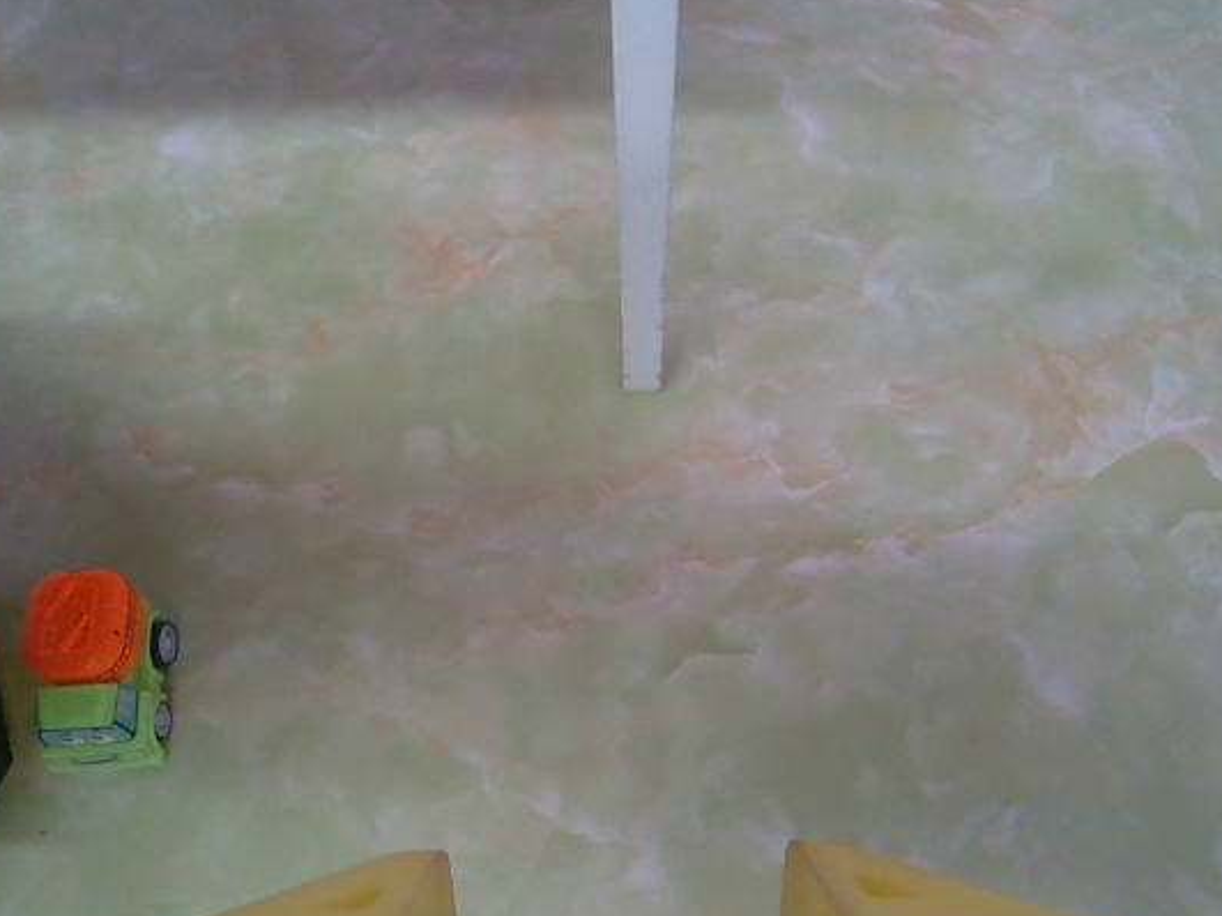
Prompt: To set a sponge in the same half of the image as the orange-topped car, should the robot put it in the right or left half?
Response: left

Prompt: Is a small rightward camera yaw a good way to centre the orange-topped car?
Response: no

